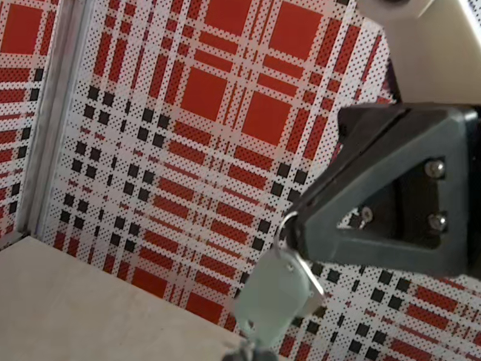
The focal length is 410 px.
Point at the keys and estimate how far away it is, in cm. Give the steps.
Location: (278, 295)
Endpoints: (238, 329), (307, 264)
Size in the image = sqrt((307 - 238)^2 + (329 - 264)^2) = 95 px
Real size: about 3.6 cm
Depth = focal length * real size / size in the image = 410 * 3.6 / 95 = 15.5 cm
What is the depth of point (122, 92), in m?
0.73
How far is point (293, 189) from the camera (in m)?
0.70
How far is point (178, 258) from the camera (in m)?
0.76
